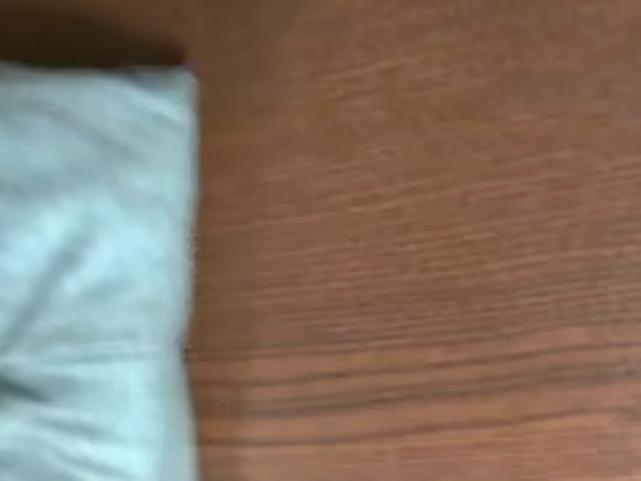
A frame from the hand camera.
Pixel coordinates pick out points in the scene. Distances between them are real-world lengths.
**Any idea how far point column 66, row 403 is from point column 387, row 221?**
11.0 cm.

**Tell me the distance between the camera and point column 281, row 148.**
25.0 cm.

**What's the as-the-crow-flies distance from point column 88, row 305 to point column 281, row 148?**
7.2 cm.

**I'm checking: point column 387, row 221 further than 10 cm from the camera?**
Yes.

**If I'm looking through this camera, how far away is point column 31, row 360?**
26.1 cm.

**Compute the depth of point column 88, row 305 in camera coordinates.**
25.4 cm.

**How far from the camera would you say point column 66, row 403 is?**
26.2 cm.

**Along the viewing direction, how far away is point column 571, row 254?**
23.0 cm.

